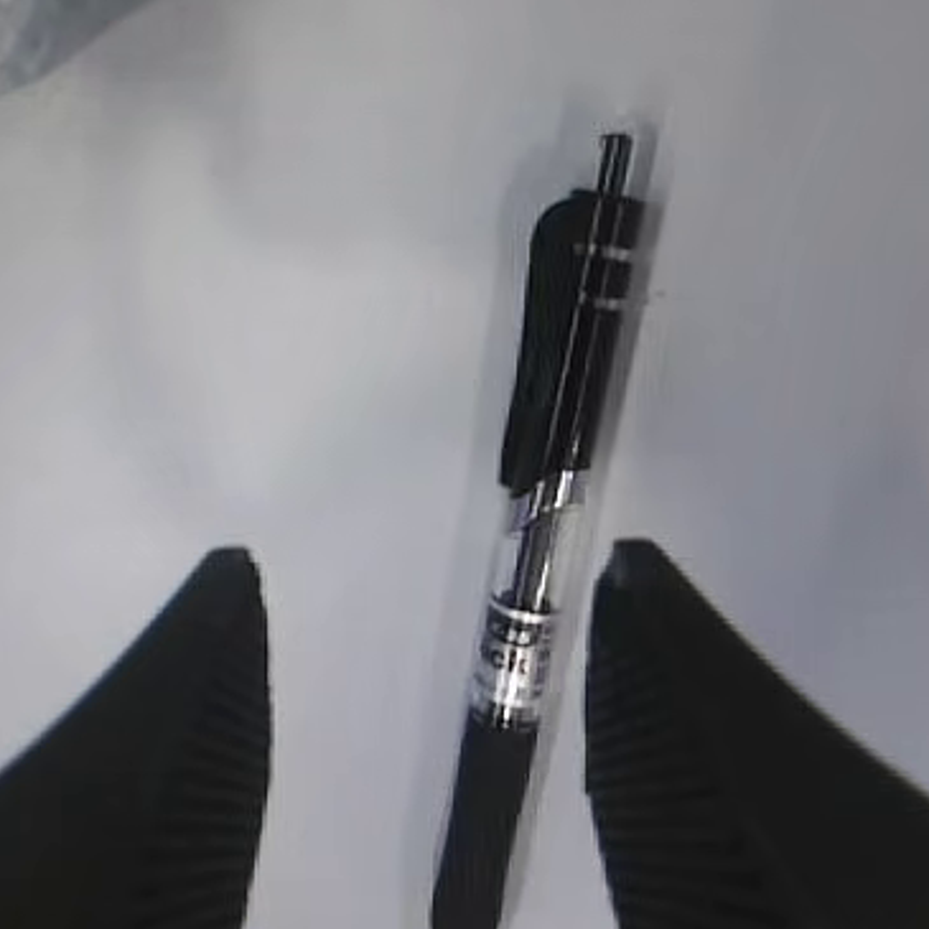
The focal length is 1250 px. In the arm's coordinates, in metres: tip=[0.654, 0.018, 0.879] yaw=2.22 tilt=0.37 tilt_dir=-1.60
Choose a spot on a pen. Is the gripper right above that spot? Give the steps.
Pen: at (584, 250)
Spot straight below the gripper: (550, 394)
Offset right in the picture ≈ 0.005 m
Offset up in the picture ≈ 0.021 m
Picture right, in the arm's axes = (cos(yaw), sin(yaw)) = (cos(2.22), sin(2.22)) = (-0.605, 0.797)
Picture up, in the arm's axes = (-sin(yaw), cos(yaw)) = (-0.797, -0.605)
Move = offset right × picture right + offset up × picture up = 0.005 × (-0.605, 0.797) + 0.021 × (-0.797, -0.605) = (-0.020, -0.009) m
Goal = tip + move = (0.654, 0.018) + (-0.020, -0.009) = (0.634, 0.009) m
Length of the move = √((-0.020)² + (-0.009)²) = 0.022 m
Lined up (within 0.02 m)? 0.022 ≥ 0.02, so no
